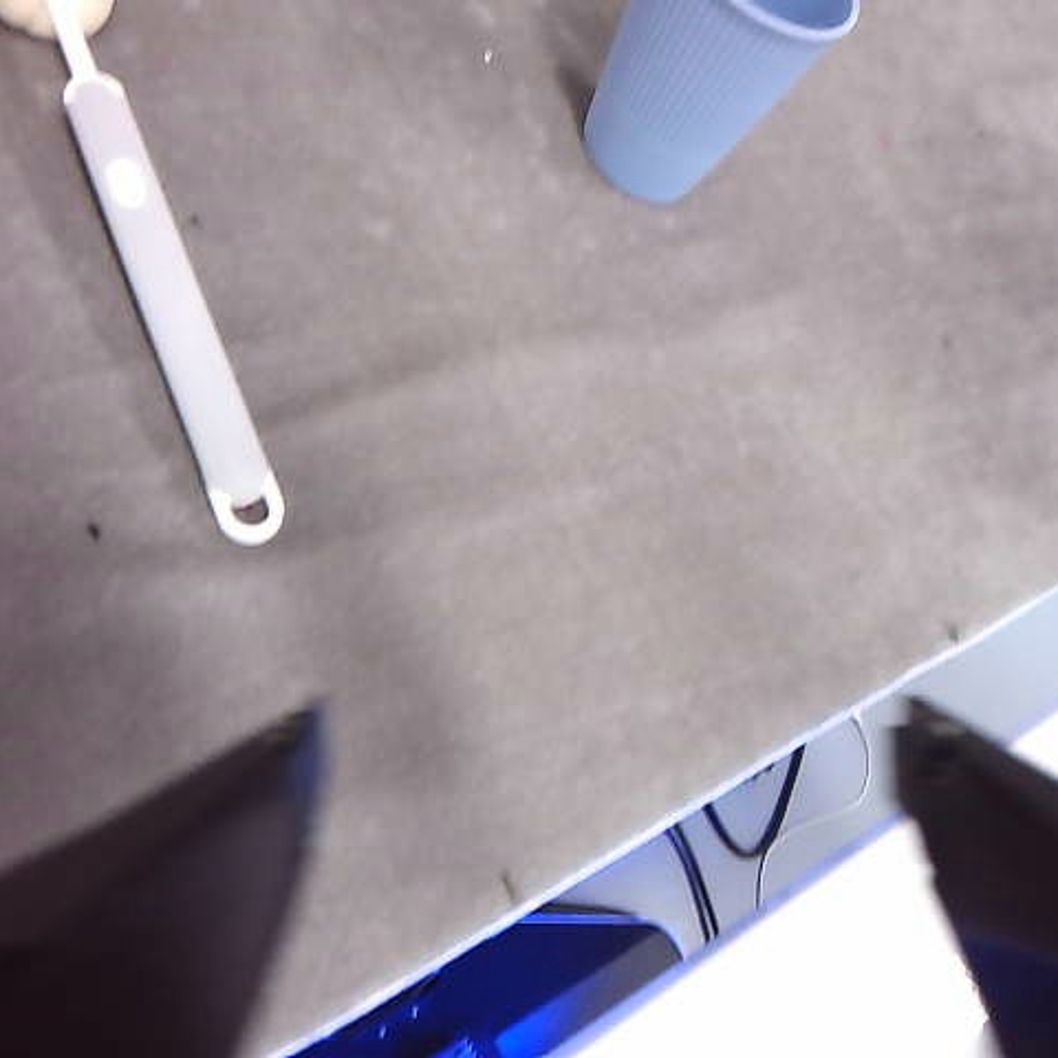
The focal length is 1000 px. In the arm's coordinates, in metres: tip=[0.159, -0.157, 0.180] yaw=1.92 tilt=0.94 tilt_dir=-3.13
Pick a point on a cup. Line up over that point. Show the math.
Cup: at (704, 91)
Spot straight below the gripper: (347, 918)
Gap right in the picture ≈ 0.077 m
Gap up in the picture ≈ 0.272 m
Picture right, in the arm's axes = (cos(yaw), sin(yaw)) = (cos(1.92), sin(1.92)) = (-0.342, 0.940)
Picture up, in the arm's axes = (-sin(yaw), cos(yaw)) = (-0.940, -0.342)
Move = gap right × picture right + gap up × picture up = 0.077 × (-0.342, 0.940) + 0.272 × (-0.940, -0.342) = (-0.282, -0.021) m
Goal = tip + move = (0.159, -0.157) + (-0.282, -0.021) = (-0.123, -0.178) m
Length of the move = √((-0.282)² + (-0.021)²) = 0.283 m
Lined up before moving (within 0.02 m)? 0.283 ≥ 0.02, so no
